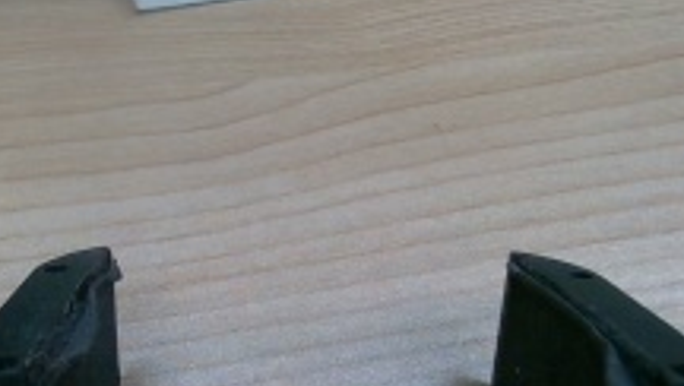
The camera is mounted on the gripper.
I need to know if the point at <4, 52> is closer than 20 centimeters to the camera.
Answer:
yes
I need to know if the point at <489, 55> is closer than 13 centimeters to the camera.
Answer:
no
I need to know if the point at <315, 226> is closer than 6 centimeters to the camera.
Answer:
no
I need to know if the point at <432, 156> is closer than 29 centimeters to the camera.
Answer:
yes
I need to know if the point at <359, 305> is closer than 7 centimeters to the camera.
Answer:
no
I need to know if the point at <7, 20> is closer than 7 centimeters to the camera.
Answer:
no
